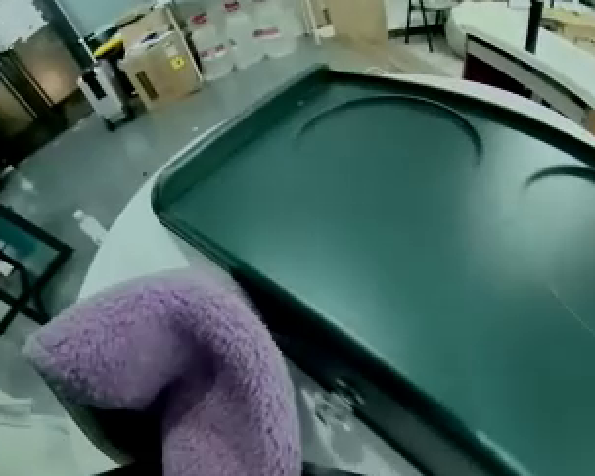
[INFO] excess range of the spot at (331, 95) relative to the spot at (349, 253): 7 cm
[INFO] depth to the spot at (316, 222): 12 cm
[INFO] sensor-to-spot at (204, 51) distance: 235 cm
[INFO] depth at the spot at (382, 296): 9 cm
